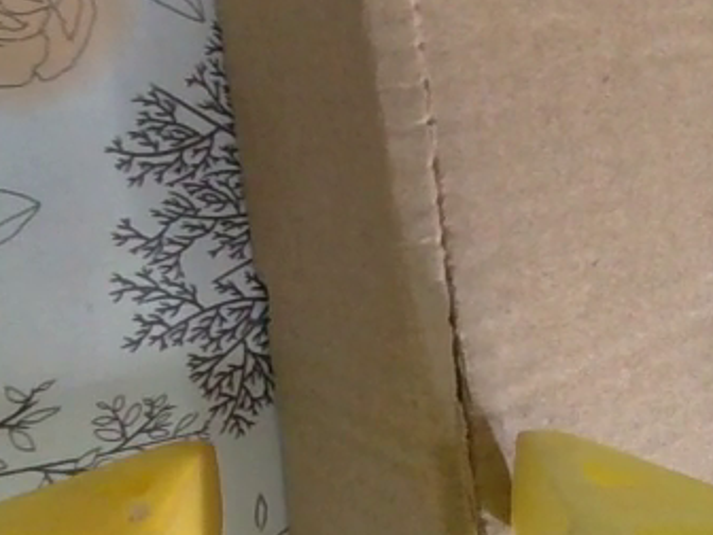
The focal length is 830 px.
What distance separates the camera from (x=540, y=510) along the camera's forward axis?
0.09 metres

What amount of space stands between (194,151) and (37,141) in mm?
21

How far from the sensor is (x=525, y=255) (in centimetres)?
9.5

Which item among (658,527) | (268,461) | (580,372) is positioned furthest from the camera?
(268,461)

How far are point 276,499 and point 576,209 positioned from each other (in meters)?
0.06

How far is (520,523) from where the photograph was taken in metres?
0.09

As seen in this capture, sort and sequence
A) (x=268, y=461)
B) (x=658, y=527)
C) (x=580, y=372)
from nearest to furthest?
(x=658, y=527) < (x=580, y=372) < (x=268, y=461)

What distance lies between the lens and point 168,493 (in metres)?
0.08

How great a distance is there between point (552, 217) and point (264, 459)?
0.06 m

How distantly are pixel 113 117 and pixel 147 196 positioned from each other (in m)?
0.01

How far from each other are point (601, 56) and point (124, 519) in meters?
0.07

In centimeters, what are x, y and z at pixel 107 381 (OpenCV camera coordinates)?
(-3.3, 1.5, 11.2)

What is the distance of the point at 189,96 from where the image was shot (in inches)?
4.51

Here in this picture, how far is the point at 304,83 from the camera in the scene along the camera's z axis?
96 mm

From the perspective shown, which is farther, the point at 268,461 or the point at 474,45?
the point at 268,461

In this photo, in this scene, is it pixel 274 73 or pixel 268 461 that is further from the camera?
pixel 268 461

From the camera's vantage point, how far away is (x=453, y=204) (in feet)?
0.29

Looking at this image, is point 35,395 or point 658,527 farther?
point 35,395

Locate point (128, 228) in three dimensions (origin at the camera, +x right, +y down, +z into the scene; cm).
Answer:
(-3.1, -0.5, 11.2)

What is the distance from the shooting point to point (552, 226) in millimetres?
97

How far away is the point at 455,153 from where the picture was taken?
0.290 ft

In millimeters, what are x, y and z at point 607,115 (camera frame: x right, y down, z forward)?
(31, -19, 101)

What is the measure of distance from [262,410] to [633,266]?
0.186 ft
